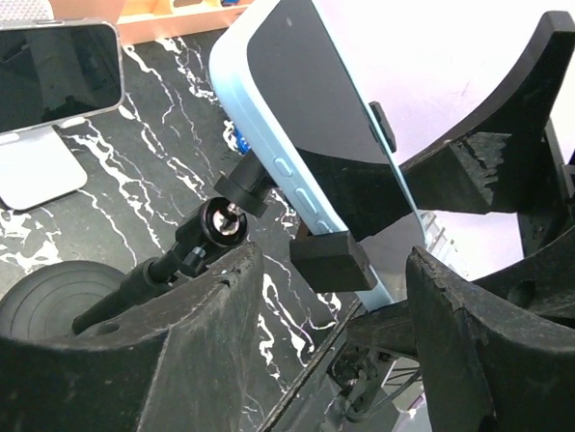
[request] Which side of the image, right or left, is nearer to the phone near (27,74)?
[reply] left
[request] Pushing it away from the image centre, which direction does the phone near (27,74) go: right or left?
[reply] left
